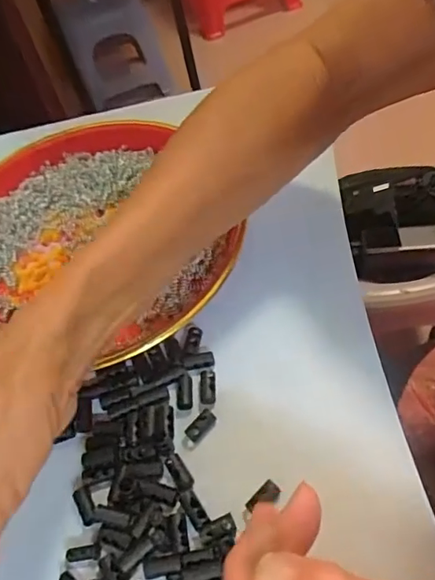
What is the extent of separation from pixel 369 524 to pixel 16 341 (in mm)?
178

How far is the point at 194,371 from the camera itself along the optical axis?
309mm

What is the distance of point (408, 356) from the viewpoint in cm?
83.0

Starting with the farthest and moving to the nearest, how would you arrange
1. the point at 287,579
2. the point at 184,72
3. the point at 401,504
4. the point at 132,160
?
1. the point at 184,72
2. the point at 132,160
3. the point at 401,504
4. the point at 287,579

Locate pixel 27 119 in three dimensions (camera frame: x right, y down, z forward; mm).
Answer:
(-765, -690, 2104)

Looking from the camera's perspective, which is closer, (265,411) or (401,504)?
(401,504)

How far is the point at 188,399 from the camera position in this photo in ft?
0.972

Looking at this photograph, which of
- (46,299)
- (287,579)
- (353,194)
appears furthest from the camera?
(353,194)

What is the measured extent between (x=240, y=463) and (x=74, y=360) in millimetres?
110

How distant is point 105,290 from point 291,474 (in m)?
0.134

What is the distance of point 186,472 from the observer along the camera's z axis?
0.893 feet

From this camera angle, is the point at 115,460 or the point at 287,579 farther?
the point at 115,460

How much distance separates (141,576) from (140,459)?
5.5 centimetres

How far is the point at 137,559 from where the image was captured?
251mm

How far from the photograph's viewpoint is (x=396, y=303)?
0.798 meters

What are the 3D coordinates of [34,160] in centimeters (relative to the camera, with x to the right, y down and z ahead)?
(-14.9, -10.6, 42.6)

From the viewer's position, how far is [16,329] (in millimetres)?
211

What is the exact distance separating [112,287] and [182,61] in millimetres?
2173

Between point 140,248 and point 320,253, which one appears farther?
point 320,253

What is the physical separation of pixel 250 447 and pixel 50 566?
0.116m

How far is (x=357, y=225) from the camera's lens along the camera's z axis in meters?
0.812

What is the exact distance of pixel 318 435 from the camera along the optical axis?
0.286 m

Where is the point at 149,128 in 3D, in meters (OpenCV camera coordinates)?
(-0.054, -0.129, 0.415)
